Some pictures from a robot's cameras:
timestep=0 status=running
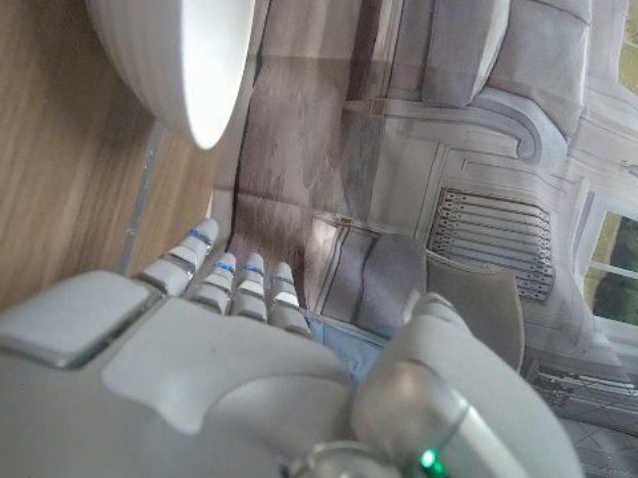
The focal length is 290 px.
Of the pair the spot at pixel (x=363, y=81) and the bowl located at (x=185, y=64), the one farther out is the spot at pixel (x=363, y=81).
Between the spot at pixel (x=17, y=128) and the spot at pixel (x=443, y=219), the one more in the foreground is the spot at pixel (x=17, y=128).
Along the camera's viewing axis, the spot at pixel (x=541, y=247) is 48.1 centimeters out.
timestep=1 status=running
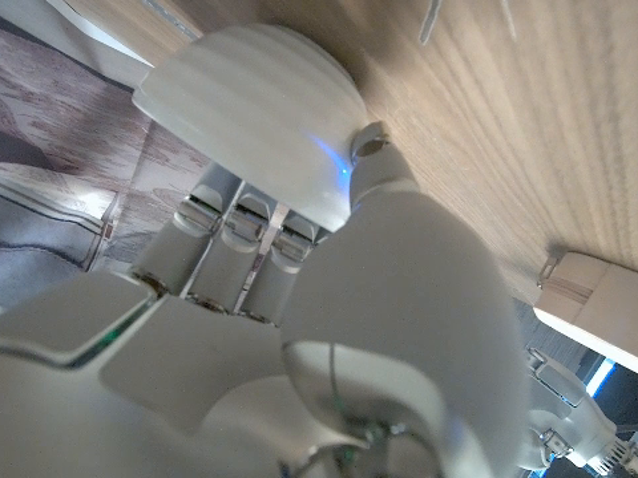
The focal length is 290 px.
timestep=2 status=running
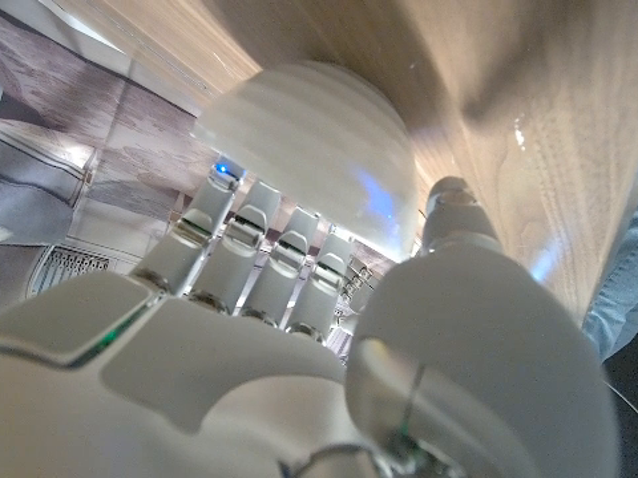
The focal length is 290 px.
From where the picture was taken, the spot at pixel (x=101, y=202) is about 59.9 centimeters away.
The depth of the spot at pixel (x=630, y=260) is 96.2 centimeters.
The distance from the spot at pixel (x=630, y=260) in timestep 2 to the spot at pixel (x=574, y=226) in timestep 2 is 111.3 centimeters.
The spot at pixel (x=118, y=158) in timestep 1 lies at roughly 42.2 centimeters from the camera.
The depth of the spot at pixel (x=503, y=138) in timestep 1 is 14.2 centimeters.
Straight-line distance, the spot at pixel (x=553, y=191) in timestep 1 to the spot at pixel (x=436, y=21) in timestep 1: 11.7 centimeters.
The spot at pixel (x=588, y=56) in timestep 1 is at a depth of 8.5 centimeters.
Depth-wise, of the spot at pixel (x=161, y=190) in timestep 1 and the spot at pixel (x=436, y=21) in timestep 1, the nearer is the spot at pixel (x=436, y=21) in timestep 1.
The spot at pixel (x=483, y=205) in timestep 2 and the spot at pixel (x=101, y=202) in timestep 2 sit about 69.6 centimeters from each other.
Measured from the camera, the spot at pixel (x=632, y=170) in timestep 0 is 54.8 centimeters away.
